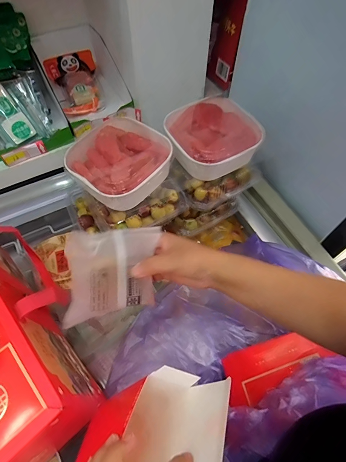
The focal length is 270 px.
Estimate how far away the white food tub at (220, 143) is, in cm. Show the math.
Endpoints: (174, 157), (256, 120)
Real size ≈ 17.8 cm
Size in the image = √((256 - 174)² + (157 - 120)²) = 90 px
Depth = focal length · real size / size in the image = 270 · 17.8 / 90 = 53.4 cm
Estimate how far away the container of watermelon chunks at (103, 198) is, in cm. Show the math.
Endpoints: (150, 126), (89, 193)
Real size ≈ 16.6 cm
Size in the image = √((150 - 89)² + (193 - 126)²) = 91 px
Depth = focal length · real size / size in the image = 270 · 16.6 / 91 = 49.3 cm
